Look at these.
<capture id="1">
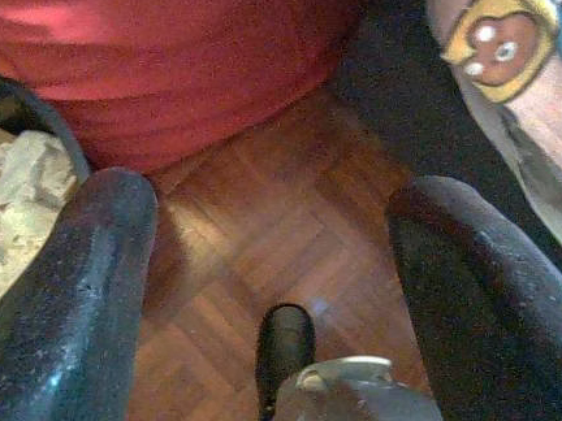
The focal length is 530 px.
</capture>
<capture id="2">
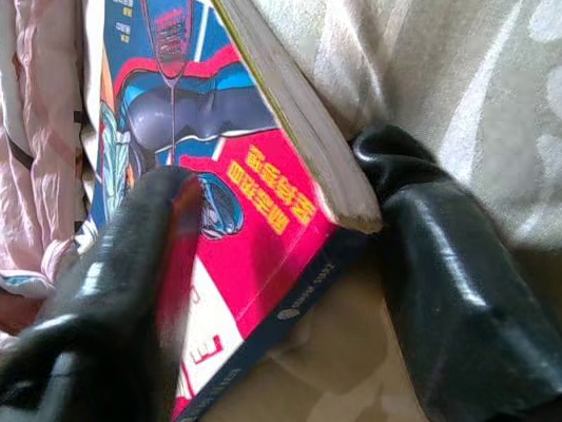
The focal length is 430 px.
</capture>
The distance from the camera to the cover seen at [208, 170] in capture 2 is 12.1 cm.
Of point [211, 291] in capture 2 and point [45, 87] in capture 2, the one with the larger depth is point [45, 87] in capture 2.
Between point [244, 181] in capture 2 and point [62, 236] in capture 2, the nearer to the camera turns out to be point [244, 181] in capture 2.
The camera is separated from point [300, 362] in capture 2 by 11.2 cm.
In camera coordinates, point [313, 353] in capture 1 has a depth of 64.9 cm.
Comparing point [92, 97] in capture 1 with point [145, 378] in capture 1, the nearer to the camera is point [92, 97] in capture 1.
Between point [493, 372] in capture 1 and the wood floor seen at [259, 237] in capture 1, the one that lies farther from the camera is the wood floor seen at [259, 237] in capture 1.
